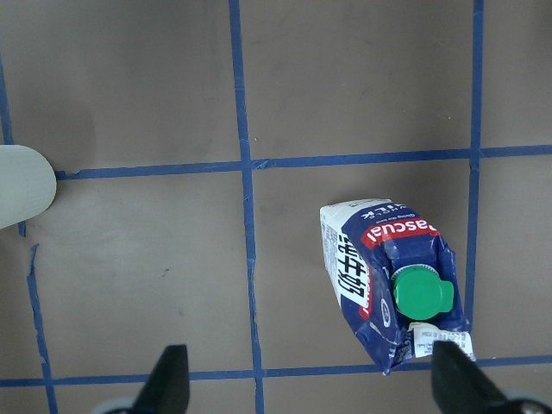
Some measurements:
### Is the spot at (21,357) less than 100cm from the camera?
yes

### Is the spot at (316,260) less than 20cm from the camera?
no

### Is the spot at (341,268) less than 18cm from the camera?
no

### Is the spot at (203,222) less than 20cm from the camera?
no

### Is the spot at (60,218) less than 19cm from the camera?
no

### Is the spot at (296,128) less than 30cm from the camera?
no

